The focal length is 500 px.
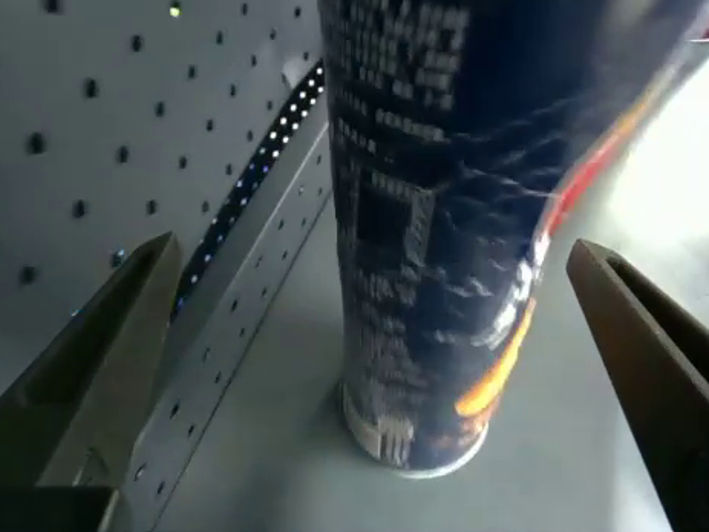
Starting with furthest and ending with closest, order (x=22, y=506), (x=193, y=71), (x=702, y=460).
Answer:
(x=193, y=71)
(x=702, y=460)
(x=22, y=506)

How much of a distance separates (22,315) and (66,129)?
54 millimetres

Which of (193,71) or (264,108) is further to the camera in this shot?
(264,108)

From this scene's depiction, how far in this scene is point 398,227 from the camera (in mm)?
115

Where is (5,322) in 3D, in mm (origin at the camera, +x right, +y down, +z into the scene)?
(-95, 15, 133)

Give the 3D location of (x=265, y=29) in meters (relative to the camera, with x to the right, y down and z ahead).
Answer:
(-0.042, -0.112, 0.238)

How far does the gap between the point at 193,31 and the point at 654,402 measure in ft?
0.613

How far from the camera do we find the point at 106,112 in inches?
6.03

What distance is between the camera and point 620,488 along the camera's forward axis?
0.706 ft

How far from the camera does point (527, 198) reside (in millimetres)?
102

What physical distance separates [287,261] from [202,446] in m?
0.107

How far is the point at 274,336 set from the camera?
0.853ft

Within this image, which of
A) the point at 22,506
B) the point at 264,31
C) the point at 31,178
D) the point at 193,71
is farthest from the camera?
the point at 264,31

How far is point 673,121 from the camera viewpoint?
37.3 centimetres

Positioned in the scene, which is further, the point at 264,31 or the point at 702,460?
the point at 264,31

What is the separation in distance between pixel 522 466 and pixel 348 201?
0.530ft

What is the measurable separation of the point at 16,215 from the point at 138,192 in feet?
0.157

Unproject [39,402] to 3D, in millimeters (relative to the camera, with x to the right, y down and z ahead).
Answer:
(-49, 21, 75)

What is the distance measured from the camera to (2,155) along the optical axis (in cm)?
12.3

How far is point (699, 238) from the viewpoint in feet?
0.998

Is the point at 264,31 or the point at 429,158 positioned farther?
the point at 264,31

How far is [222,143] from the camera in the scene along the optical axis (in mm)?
221

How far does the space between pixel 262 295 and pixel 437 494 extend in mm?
128
